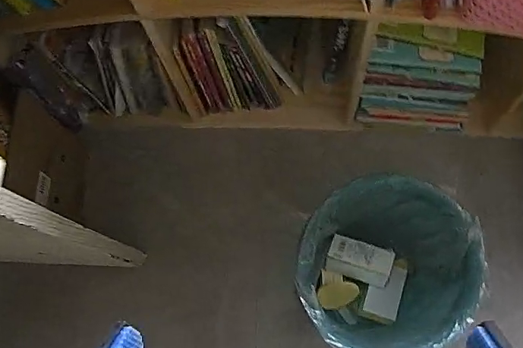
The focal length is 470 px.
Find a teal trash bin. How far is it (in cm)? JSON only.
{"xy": [401, 214], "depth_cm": 66.1}
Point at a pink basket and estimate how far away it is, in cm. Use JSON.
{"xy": [511, 1], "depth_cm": 44.8}
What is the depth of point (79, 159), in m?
0.796
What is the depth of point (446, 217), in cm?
60.0
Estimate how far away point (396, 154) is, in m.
0.862
